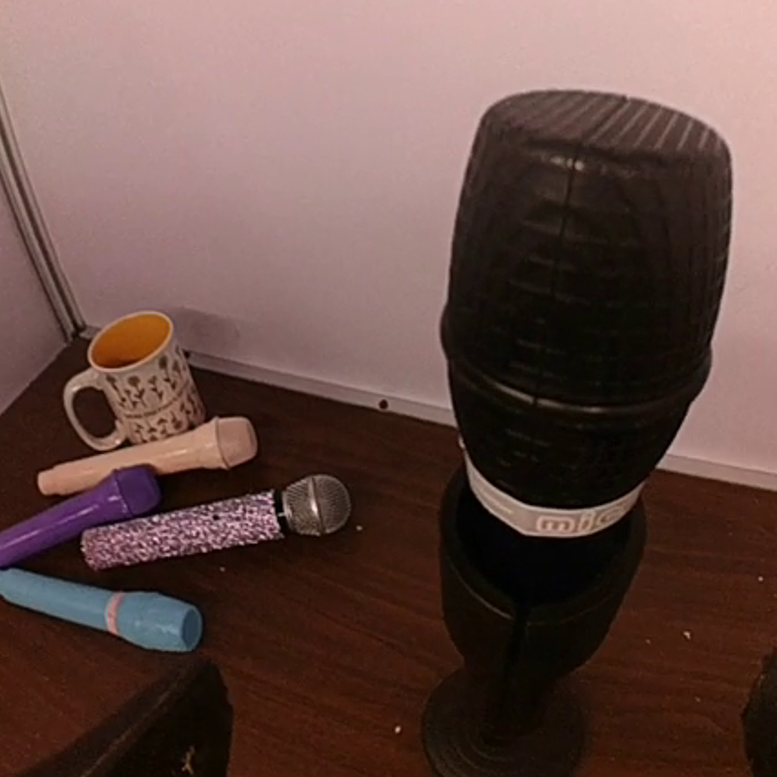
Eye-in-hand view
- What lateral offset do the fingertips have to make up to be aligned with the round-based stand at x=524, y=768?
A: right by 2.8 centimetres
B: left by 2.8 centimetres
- A
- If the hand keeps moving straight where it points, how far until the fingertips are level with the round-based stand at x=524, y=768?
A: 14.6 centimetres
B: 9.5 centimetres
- A
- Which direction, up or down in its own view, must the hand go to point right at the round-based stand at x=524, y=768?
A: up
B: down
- B
